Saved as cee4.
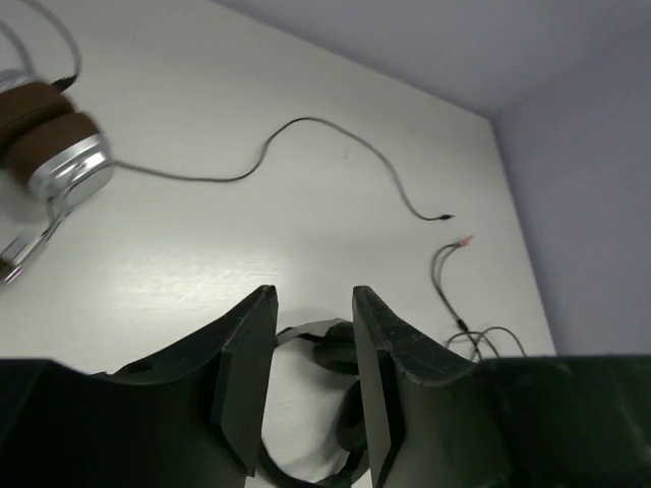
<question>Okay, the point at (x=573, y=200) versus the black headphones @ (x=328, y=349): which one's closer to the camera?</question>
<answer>the black headphones @ (x=328, y=349)</answer>
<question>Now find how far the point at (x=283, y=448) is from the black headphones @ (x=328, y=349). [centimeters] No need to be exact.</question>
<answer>~11 cm</answer>
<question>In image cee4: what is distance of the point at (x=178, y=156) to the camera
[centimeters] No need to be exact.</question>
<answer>~42 cm</answer>
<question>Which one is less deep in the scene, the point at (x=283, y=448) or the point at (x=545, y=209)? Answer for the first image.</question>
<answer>the point at (x=283, y=448)</answer>
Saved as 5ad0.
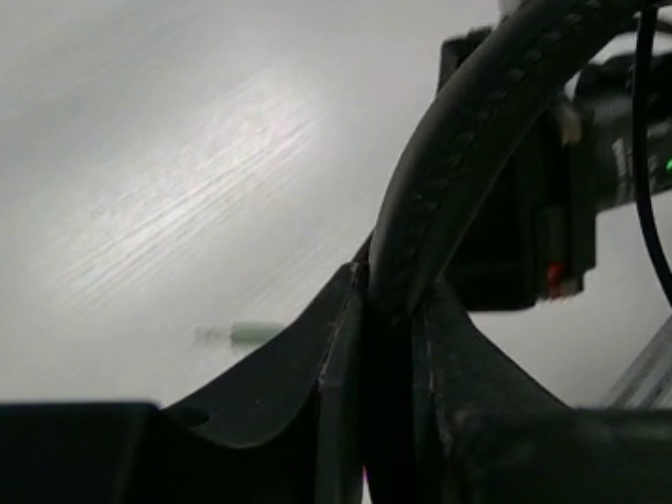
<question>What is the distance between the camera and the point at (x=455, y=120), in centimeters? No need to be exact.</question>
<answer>~11 cm</answer>
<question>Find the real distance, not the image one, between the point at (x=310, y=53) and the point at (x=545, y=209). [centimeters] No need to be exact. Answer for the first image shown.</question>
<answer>~55 cm</answer>
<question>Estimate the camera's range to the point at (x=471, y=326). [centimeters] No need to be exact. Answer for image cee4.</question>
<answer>~63 cm</answer>
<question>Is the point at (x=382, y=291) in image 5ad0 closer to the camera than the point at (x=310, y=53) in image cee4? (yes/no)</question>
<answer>yes</answer>
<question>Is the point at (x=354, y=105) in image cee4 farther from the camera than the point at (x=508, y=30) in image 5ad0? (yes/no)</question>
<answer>yes</answer>
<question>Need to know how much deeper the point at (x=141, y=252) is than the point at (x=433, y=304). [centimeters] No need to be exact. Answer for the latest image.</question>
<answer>~34 cm</answer>
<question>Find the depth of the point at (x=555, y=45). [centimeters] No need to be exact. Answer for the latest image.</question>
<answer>~10 cm</answer>
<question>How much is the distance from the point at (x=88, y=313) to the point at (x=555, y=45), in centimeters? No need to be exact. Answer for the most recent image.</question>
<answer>~38 cm</answer>
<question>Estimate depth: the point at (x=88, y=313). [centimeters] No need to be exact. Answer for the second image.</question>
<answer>~44 cm</answer>
